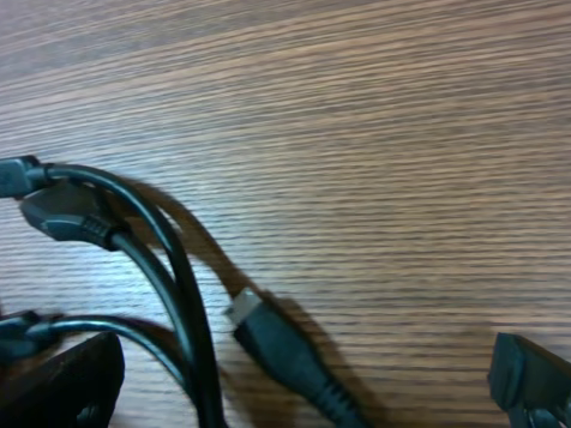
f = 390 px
<question>pointing at the small plug seen at (13, 174): required horizontal and vertical move
Answer in a sentence.</question>
<answer>It needs 0.115 metres left and 0.023 metres up.</answer>
<question>Along the approach direction, how far is the small plug seen at (13, 174) past the fingertips? Tell me briefly.</question>
<answer>The small plug seen at (13, 174): 0.067 metres.</answer>
